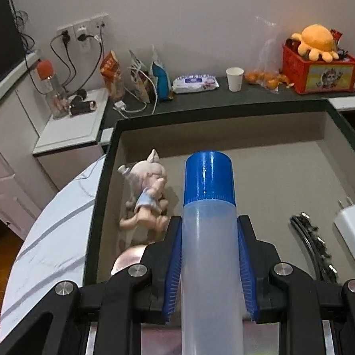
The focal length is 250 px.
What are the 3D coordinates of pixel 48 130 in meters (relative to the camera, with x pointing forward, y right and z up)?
(0.926, -0.551, 0.185)

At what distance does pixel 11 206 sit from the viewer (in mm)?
849

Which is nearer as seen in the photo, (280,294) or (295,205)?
(280,294)

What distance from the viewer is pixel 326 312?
0.059m

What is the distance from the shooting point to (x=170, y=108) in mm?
945

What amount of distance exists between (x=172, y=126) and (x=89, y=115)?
74.9 cm

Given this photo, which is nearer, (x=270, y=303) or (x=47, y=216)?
(x=270, y=303)

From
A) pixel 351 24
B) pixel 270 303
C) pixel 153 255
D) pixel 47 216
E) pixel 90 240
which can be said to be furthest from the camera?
pixel 351 24

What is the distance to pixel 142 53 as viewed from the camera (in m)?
0.966

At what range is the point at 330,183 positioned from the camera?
0.248m

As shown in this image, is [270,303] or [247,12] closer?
[270,303]

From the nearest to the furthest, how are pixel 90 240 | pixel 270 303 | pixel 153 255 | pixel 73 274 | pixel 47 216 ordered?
pixel 270 303 < pixel 153 255 < pixel 90 240 < pixel 73 274 < pixel 47 216

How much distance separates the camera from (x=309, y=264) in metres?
0.194

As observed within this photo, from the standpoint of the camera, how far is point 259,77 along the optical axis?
954 mm

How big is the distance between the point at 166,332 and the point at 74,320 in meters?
0.147

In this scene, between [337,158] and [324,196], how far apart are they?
6.0cm

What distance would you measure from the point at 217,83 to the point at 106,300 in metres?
1.045

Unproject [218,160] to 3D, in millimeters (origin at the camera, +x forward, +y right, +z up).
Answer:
(123, 21, 9)

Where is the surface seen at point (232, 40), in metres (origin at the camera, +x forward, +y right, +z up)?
(0.931, 0.228, 0.593)

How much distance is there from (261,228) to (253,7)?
989 millimetres

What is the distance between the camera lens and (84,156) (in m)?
0.887

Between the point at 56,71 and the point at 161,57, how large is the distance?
0.511m

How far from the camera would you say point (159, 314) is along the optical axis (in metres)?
0.068
